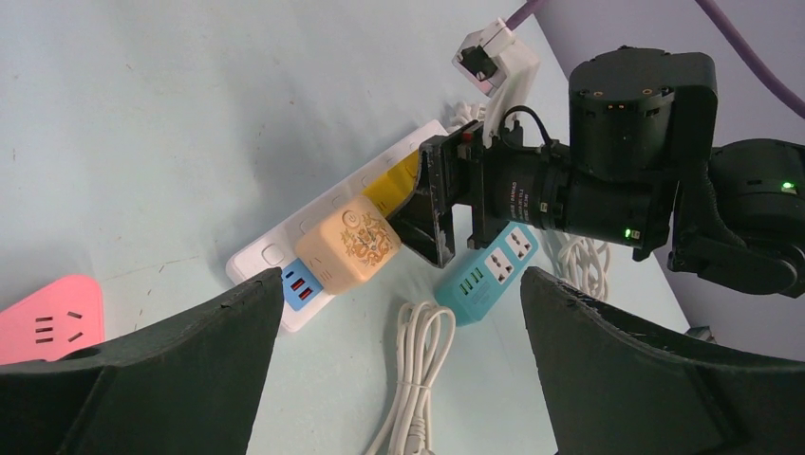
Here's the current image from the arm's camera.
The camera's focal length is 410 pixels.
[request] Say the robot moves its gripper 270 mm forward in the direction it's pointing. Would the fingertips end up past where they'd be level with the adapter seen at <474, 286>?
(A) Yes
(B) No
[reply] A
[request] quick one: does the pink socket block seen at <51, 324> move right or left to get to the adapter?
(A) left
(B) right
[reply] B
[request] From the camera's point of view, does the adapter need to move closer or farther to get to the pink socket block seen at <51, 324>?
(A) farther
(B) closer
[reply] B
